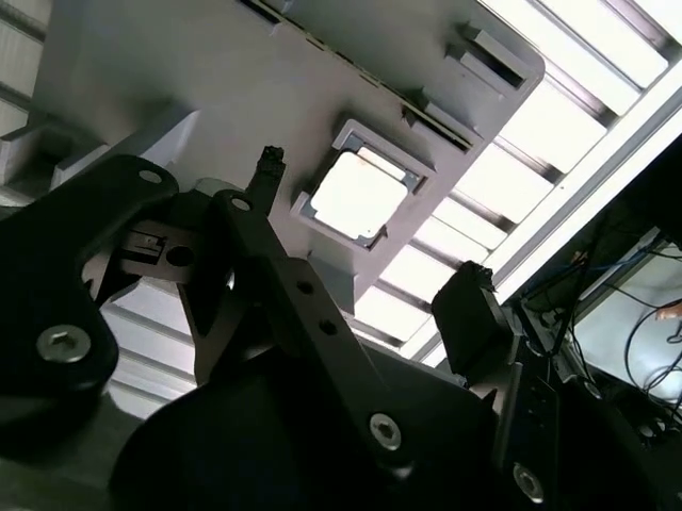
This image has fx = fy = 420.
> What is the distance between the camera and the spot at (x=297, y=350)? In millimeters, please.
75
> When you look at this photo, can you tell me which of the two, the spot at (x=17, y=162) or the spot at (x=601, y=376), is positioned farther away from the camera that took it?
spot at (x=601, y=376)
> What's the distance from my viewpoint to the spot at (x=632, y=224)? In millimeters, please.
1145
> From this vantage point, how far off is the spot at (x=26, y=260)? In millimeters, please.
66
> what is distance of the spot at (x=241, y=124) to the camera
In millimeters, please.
225
